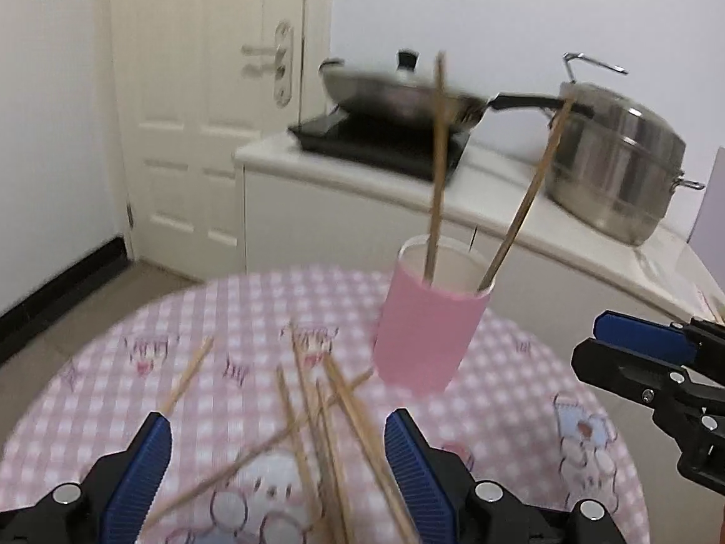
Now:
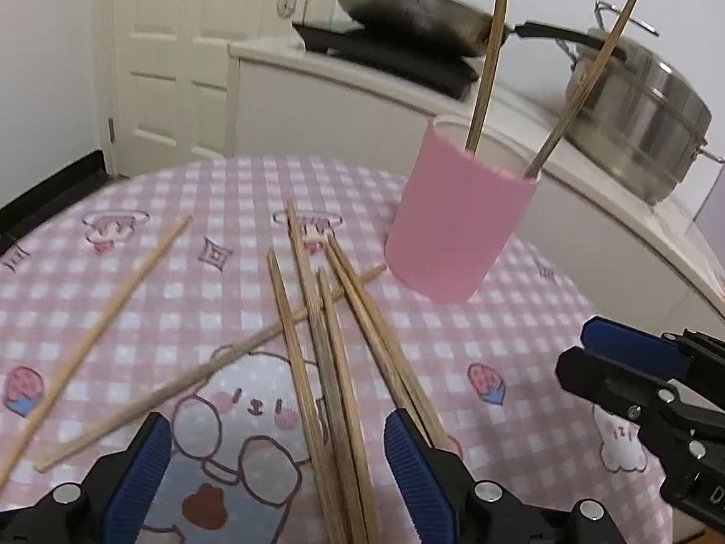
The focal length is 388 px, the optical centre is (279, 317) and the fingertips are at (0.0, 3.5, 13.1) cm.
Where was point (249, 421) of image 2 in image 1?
[267, 502]
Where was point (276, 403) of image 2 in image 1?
[287, 487]
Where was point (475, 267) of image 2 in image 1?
[447, 363]
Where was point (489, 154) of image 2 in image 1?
[447, 272]
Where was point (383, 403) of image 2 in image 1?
[368, 484]
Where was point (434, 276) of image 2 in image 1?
[414, 373]
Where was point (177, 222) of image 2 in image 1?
[202, 345]
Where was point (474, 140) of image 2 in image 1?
[431, 266]
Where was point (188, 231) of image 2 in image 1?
[212, 351]
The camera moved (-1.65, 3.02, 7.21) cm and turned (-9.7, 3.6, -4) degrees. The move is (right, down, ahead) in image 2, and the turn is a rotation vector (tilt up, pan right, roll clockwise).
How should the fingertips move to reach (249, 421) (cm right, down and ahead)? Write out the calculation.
Same point in image 1: (267, 502)
Lens distortion: too large to triangulate
Depth ≈ 18.9 cm
Right of the camera = (x − centre x) × depth ÷ focal length = (249 − 279) × 18.9 ÷ 388 = -1.5 cm
Down from the camera = (y − centre y) × depth ÷ focal length = (421 − 317) × 18.9 ÷ 388 = 5.1 cm
From the fingertips = (right, down, depth) − fingertips = (-1.5, 5.1, 18.9) − (0.0, 3.5, 13.1) = (-1.5, 1.6, 5.8) cm
Is that point where the fingertips would close? no
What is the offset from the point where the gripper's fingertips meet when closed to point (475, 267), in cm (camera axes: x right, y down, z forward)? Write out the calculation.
Same point in image 1: (447, 363)
Lens distortion: too large to triangulate
Depth ≈ 23.5 cm
Right of the camera ≈ 13.2 cm
Down from the camera ≈ -3.4 cm
From the fingertips = (right, down, depth) − fingertips = (13.2, -3.4, 23.5) − (0.0, 3.5, 13.1) = (13.2, -6.9, 10.4) cm
Is that point where the fingertips would close? no
